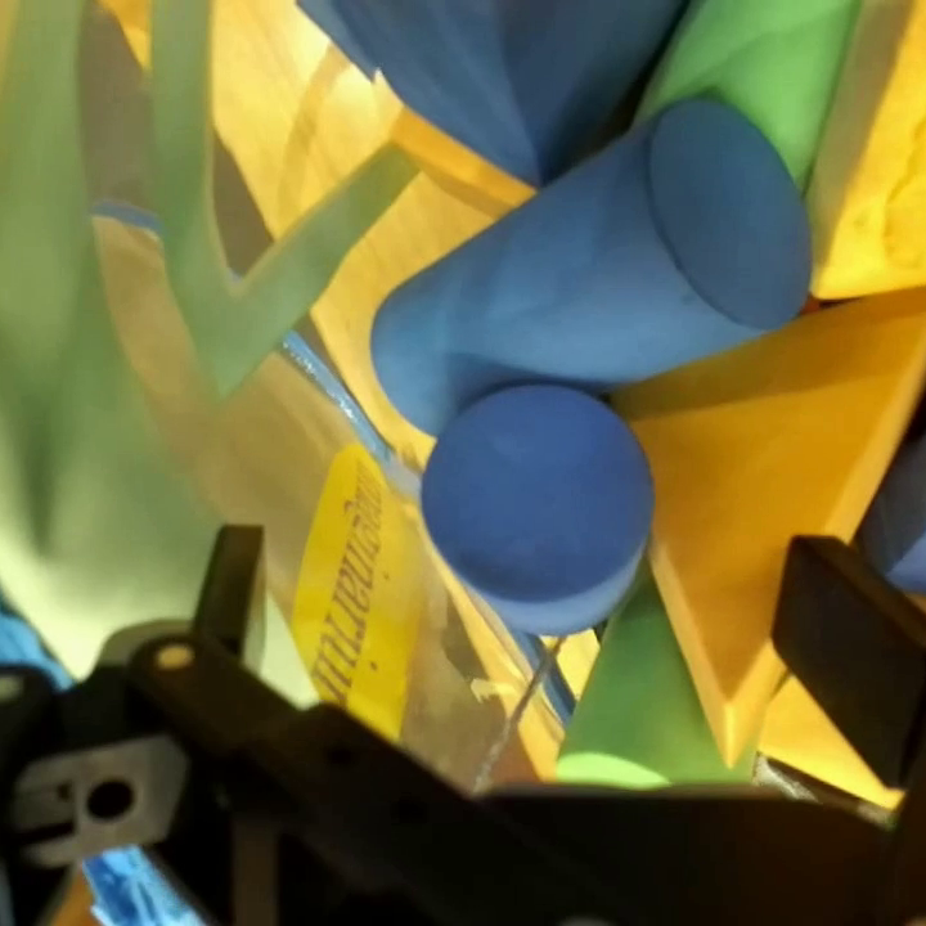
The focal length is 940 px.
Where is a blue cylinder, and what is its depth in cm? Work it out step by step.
Pixel: (535, 497)
Edges: (458, 415), (628, 585)
Size in pixels = √((628 - 458)² + (585 - 415)²) = 240 px
Physical size ≈ 4.4 cm
Depth = focal length × physical size / size in pixels = 940 × 4.4 / 240 = 17.2 cm
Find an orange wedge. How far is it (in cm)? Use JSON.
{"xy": [774, 463], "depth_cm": 18.5}
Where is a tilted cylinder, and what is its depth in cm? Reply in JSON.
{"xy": [580, 272], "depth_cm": 15.4}
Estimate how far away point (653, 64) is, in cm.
16.3
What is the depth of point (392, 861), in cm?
7.7
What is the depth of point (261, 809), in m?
0.09
